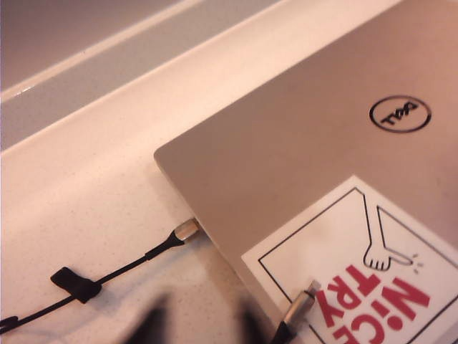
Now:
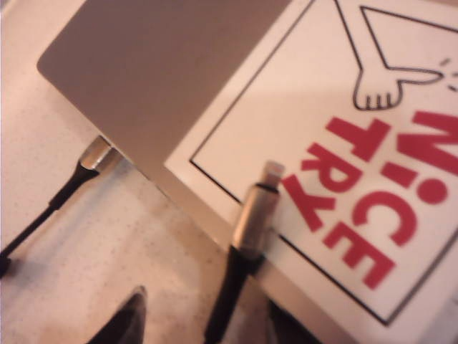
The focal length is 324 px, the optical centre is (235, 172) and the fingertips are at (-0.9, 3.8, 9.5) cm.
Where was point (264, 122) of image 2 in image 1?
[310, 253]
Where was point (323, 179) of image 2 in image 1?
[339, 298]
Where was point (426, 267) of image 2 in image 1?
out of view
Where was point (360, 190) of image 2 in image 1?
[358, 311]
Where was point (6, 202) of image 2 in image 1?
[97, 240]
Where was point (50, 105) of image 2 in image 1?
[147, 178]
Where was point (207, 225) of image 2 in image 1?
[264, 304]
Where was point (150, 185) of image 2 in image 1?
[216, 262]
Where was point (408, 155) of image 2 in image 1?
[387, 300]
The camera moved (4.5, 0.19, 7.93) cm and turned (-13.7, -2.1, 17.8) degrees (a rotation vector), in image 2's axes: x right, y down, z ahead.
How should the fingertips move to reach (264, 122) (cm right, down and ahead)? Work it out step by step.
Same point in image 1: (310, 253)
Lens distortion: small
Without the rotation = (310, 253) rotated by (13.7, 2.1, -17.8) degrees = (330, 147)
Shift in x = 330 - 264 = 66 px
Pixels from centre = 330 - 235 = 95 px
Depth = (focal length × move right - pixels from centre × move ahead) / shift = (324 × 4.5 - 95 × 7.93) / 66 = (1458 - 753.35) / 66 = 704.65 / 66 = 10.7 cm
Right of the camera = (x - centre x) × depth / focal length = (264 - 235) × 10.7 / 324 = 1.0 cm
Down from the camera = (y - centre y) × depth / focal length = (122 - 172) × 10.7 / 324 = -1.7 cm
From the fingertips = (right, down, depth) - fingertips = (1.0, -1.7, 10.7) - (-0.9, 3.8, 9.5) = (1.9, -5.5, 1.2) cm
Between the fingers? no
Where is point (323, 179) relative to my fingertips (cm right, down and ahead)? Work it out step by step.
Same point in image 1: (339, 298)
Lens distortion: small
Without the rotation = (339, 298) rotated by (13.7, 2.1, -17.8) degrees = (368, 180)
Shift in x = 368 - 323 = 45 px
Pixels from centre = 368 - 235 = 133 px
Depth = (focal length × move right - pixels from centre × move ahead) / shift = (324 × 4.5 - 133 × 7.93) / 45 = (1458 - 1054.69) / 45 = 403.31 / 45 = 9.0 cm
Right of the camera = (x - centre x) × depth / focal length = (323 - 235) × 9.0 / 324 = 2.4 cm
Down from the camera = (y - centre y) × depth / focal length = (179 - 172) × 9.0 / 324 = 0.2 cm
From the fingertips = (right, down, depth) - fingertips = (2.4, 0.2, 9.0) - (-0.9, 3.8, 9.5) = (3.3, -3.6, -0.5) cm
Between the fingers? no
